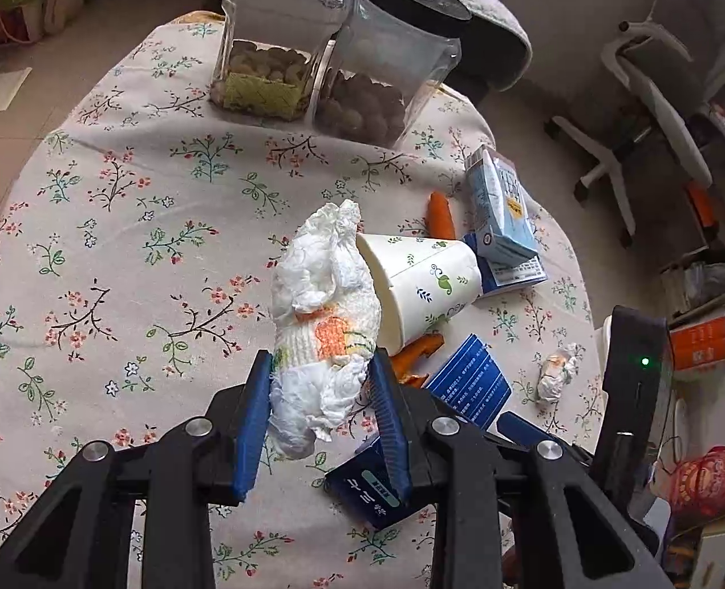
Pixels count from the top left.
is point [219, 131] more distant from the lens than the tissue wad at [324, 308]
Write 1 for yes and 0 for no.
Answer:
1
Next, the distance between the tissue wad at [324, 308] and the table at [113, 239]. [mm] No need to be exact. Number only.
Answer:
179
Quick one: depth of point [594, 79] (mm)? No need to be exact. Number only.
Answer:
1040
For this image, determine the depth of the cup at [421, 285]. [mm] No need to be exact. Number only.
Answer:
222
